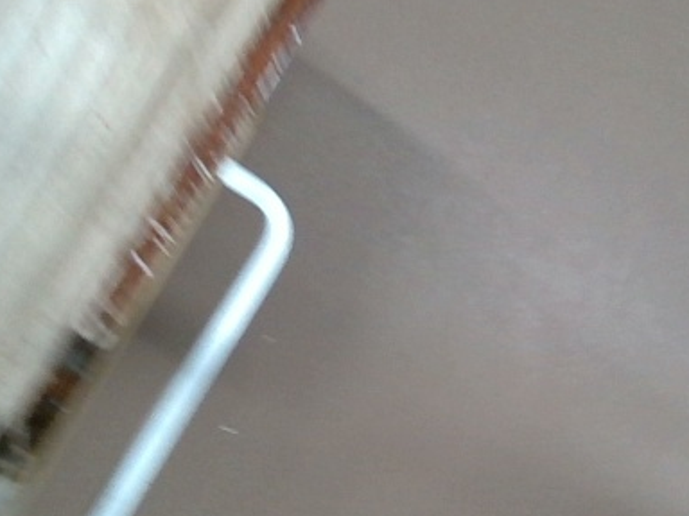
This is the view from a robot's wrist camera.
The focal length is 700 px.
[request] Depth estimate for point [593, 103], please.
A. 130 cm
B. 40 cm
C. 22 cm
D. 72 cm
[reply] B. 40 cm
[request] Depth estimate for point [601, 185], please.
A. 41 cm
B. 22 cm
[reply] A. 41 cm
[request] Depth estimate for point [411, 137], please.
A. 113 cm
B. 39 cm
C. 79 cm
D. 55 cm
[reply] B. 39 cm
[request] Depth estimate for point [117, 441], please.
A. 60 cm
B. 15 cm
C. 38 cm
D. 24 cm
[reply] C. 38 cm
